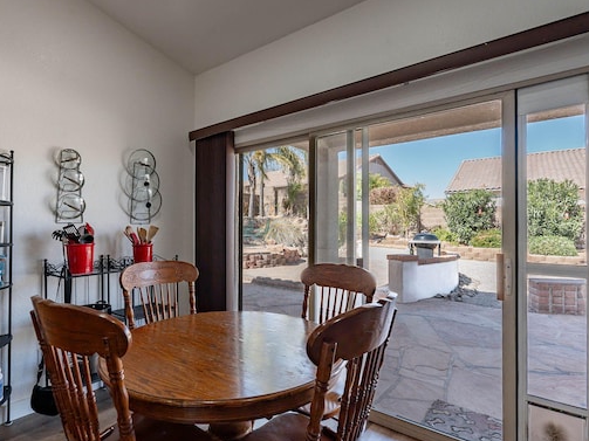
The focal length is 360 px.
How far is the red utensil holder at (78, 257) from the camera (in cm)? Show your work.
Endpoints: (79, 243), (79, 275)
True span: about 21.8 cm
Span in pixels = 275 - 243 = 32 px
Depth = focal length * true span / span in pixels = 360 * 21.8 / 32 = 245.2 cm
